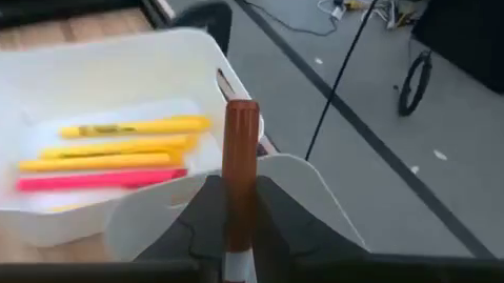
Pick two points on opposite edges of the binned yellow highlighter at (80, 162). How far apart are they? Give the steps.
Real size ≈ 13.5 cm
Edges: (19, 166), (181, 158)
Size in pixels = √((181 − 19)² + (166 − 158)²) = 162 px
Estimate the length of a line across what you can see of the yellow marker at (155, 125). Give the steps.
Real size ≈ 13.8 cm
Edges: (60, 130), (209, 123)
Size in pixels = √((209 − 60)² + (130 − 123)²) = 149 px
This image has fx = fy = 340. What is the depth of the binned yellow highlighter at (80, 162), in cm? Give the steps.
Depth = focal length × real size / size in pixels = 340 × 13.5 / 162 = 28.3 cm
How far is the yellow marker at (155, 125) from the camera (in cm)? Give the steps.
Depth = focal length × real size / size in pixels = 340 × 13.8 / 149 = 31.5 cm
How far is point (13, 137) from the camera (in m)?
0.29
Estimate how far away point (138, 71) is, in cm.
31.6
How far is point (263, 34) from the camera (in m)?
1.92
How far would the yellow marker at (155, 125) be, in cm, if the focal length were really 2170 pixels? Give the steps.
Depth = focal length × real size / size in pixels = 2170 × 13.8 / 149 = 201.0 cm
